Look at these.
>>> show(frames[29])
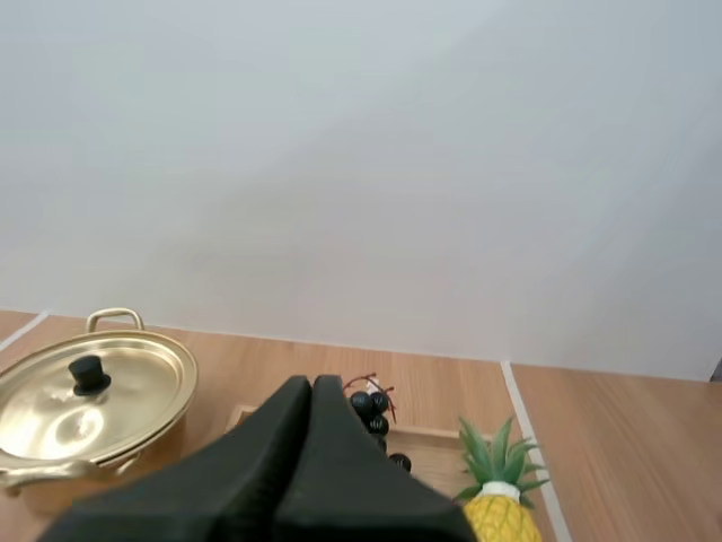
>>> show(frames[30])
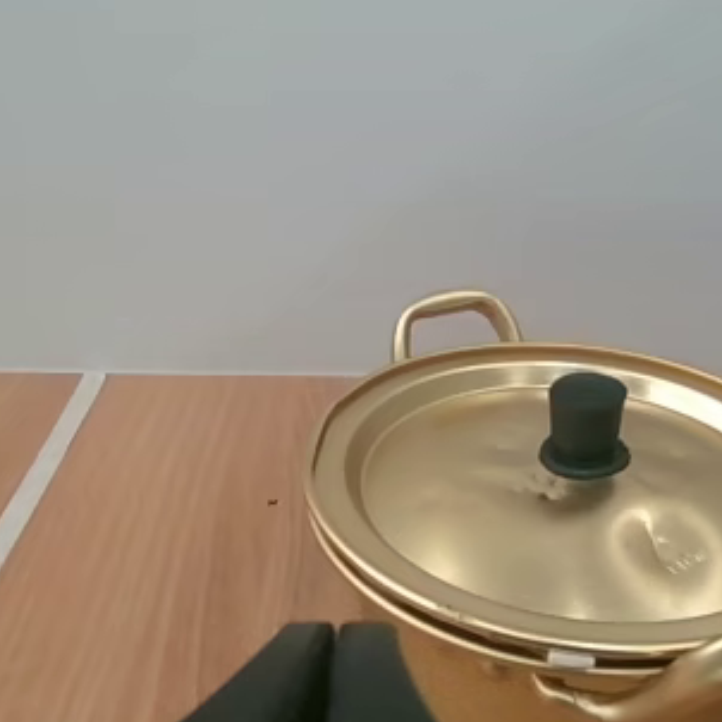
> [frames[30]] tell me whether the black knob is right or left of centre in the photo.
right
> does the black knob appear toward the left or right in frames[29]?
left
